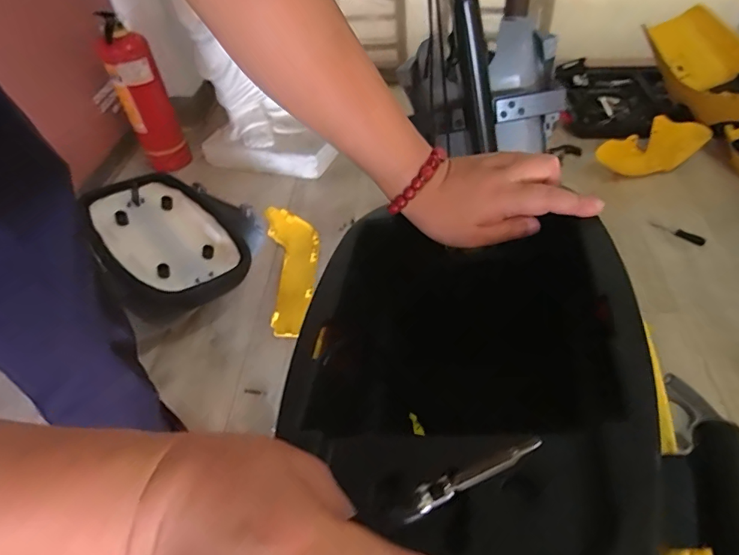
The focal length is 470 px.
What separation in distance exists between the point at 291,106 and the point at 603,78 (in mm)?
1971

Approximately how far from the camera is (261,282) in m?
1.246

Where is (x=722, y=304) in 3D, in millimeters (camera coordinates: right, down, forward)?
(829, 64, 1043)

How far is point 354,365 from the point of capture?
392 mm

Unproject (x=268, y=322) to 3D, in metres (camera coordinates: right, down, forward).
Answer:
(-0.231, 0.104, 1.115)

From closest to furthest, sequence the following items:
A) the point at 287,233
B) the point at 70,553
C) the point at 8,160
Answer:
the point at 70,553
the point at 8,160
the point at 287,233

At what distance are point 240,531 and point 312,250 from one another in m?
1.120

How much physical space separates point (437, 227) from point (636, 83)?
6.057 feet

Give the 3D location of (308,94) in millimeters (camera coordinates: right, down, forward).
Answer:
(-44, -135, 353)

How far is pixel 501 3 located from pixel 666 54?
2.556ft

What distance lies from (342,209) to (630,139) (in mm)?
974

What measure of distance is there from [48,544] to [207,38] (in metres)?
1.299

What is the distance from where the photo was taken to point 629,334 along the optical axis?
270mm

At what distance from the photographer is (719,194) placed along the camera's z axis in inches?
57.09

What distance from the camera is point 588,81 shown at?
5.933 feet

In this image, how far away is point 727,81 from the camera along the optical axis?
5.025 feet

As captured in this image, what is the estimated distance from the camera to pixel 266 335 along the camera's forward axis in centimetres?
110.1

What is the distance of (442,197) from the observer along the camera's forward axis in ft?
1.261

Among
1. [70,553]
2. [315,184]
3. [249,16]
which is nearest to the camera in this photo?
[70,553]

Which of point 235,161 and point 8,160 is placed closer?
point 8,160

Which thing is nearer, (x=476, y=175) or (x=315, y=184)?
(x=476, y=175)

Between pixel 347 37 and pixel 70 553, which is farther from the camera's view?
pixel 347 37

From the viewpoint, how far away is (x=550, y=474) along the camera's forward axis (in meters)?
0.236
